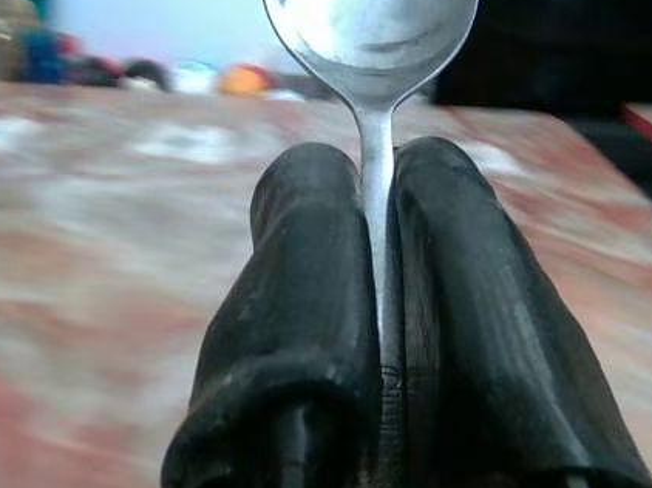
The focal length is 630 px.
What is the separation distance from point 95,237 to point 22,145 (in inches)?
9.26

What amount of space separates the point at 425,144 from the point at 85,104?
0.796 metres

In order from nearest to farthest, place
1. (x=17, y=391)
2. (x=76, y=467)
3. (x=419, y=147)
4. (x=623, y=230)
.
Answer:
1. (x=419, y=147)
2. (x=76, y=467)
3. (x=17, y=391)
4. (x=623, y=230)

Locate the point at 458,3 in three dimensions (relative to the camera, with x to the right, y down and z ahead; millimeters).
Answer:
(24, -44, 113)

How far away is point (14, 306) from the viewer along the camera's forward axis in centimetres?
36.4

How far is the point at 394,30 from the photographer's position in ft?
0.370

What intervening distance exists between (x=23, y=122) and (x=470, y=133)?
1.656ft

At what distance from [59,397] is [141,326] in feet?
0.209

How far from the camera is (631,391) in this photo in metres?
0.312

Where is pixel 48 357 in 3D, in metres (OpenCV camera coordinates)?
(-0.141, 0.058, 0.323)

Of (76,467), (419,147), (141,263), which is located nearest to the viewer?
(419,147)

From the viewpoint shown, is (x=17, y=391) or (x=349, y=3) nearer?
(x=349, y=3)

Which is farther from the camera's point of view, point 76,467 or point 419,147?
point 76,467

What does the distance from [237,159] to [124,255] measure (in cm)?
20.4

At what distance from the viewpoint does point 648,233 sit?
1.604 ft

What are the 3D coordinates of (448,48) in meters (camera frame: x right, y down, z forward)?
(0.022, -0.036, 0.113)

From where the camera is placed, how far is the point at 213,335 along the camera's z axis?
0.069m

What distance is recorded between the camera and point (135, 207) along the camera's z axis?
49.4cm

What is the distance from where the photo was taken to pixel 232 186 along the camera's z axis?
21.39 inches

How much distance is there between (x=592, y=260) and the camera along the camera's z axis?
44.3cm

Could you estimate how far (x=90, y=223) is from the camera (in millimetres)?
468

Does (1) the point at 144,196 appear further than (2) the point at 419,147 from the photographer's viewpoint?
Yes

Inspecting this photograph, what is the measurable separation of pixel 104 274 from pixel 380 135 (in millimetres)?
331
